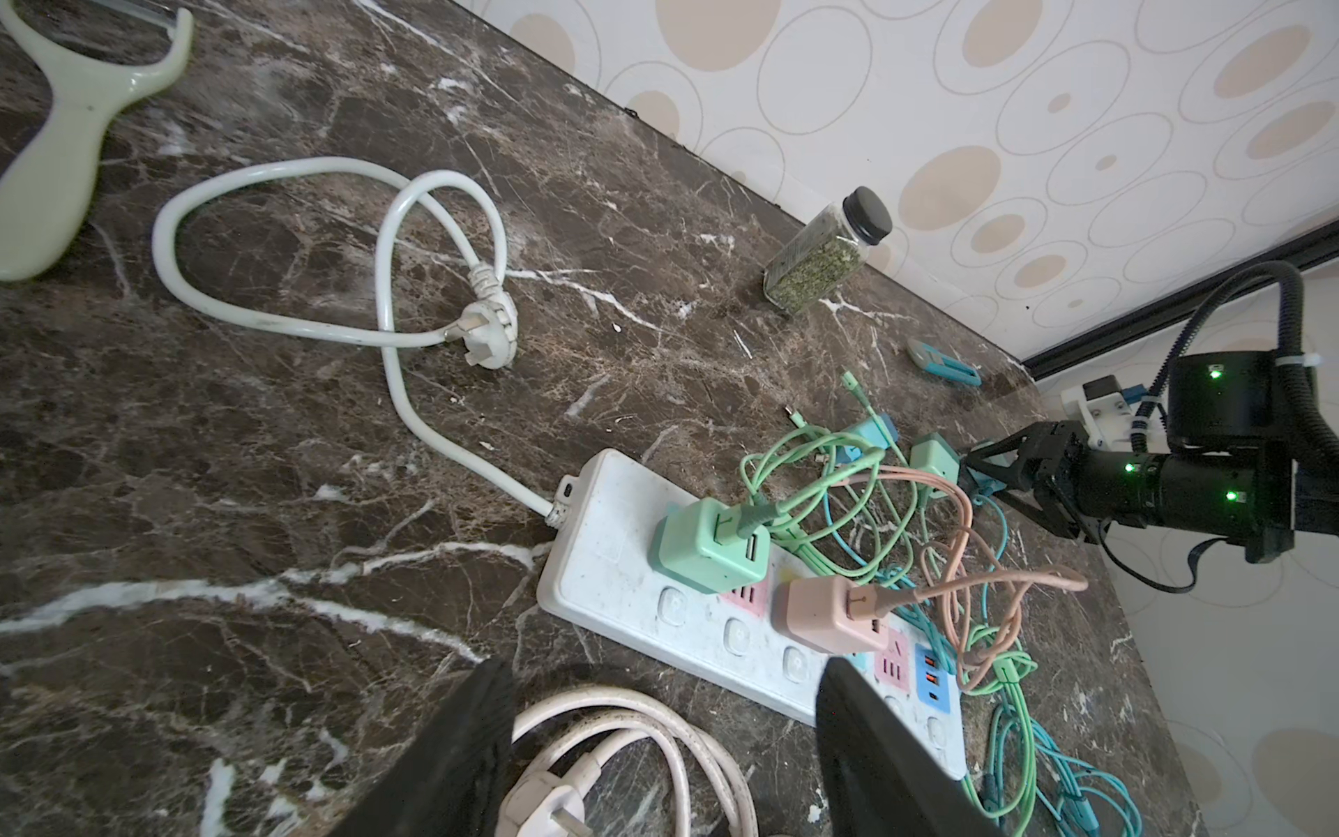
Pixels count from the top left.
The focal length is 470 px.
Suppose a leash fixed at the camera lets a toy go as far as the spice jar at most. Could the toy get to the green plug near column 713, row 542? Answer in JSON.
Answer:
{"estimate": "yes"}
A list sorted from nearest to farthest from the camera puts the spice jar before the green plug. Is that order correct or wrong? Answer in JSON.
Answer:
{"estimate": "wrong"}
